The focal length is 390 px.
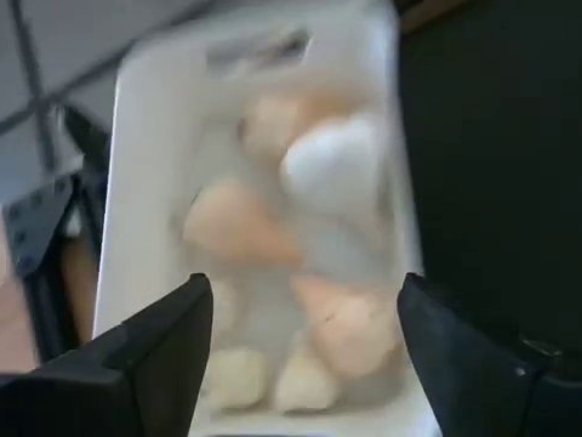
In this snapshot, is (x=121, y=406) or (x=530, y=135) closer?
(x=121, y=406)

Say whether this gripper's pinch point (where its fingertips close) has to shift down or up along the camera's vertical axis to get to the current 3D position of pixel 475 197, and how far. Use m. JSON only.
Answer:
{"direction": "up", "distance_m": 0.032}

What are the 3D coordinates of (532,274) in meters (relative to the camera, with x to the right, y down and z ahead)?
(0.124, 0.029, 0.206)

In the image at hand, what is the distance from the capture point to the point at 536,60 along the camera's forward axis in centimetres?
23.5

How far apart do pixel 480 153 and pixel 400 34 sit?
0.096m

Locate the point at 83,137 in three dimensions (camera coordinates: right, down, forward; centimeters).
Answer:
(-14.6, -5.7, 26.8)

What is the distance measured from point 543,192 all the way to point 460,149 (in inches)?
1.89

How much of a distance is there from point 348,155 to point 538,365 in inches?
5.56

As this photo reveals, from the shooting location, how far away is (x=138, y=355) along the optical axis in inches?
2.45

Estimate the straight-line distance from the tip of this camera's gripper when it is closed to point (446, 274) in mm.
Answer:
133

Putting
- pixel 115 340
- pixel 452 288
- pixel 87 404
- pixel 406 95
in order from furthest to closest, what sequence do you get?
pixel 406 95 > pixel 452 288 > pixel 115 340 > pixel 87 404

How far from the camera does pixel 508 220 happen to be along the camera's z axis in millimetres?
216

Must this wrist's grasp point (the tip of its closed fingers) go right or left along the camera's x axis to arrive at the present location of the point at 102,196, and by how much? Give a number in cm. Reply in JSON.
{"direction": "left", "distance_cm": 14.1}

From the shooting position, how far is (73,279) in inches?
10.84

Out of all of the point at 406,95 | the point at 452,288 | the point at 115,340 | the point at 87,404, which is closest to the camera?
the point at 87,404

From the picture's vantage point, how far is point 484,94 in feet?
0.776

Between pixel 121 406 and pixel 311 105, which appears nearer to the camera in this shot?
pixel 121 406

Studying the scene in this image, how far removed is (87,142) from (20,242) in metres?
0.092

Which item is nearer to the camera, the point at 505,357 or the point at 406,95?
the point at 505,357

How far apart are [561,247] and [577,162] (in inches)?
1.87

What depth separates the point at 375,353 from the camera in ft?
0.643

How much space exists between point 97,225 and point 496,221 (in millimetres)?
254

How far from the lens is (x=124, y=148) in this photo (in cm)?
20.1

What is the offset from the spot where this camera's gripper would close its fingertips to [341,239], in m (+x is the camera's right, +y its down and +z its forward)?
(0.023, -0.008, 0.111)

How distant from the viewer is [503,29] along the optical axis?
0.801 feet

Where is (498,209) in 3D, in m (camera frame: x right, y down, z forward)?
(0.113, -0.005, 0.218)

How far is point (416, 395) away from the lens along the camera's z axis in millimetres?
200
